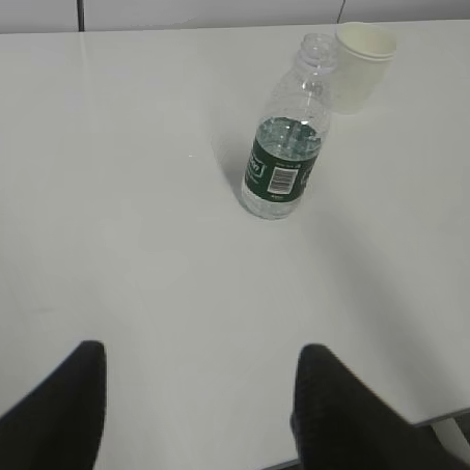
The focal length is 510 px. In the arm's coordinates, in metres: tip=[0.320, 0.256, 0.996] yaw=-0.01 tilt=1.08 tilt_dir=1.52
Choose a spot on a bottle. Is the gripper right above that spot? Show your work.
Bottle: pixel (293, 129)
Spot straight below the gripper: below the image
Offset right in the image ≈ 0.077 m
Offset up in the image ≈ 0.259 m
Image right, in the arm's axes = (cos(yaw), sin(yaw)) = (cos(-0.01), sin(-0.01)) = (1.000, -0.010)
Image up, in the arm's axes = (-sin(yaw), cos(yaw)) = (0.010, 1.000)
Move = offset right × image right + offset up × image up = 0.077 × (1.000, -0.010) + 0.259 × (0.010, 1.000) = (0.080, 0.258) m
Goal = tip + move = (0.320, 0.256) + (0.080, 0.258) = (0.400, 0.514) m
Length of the move = √(0.080² + 0.258²) = 0.270 m
Lined up (within 0.02 m)? 0.270 ≥ 0.02, so no
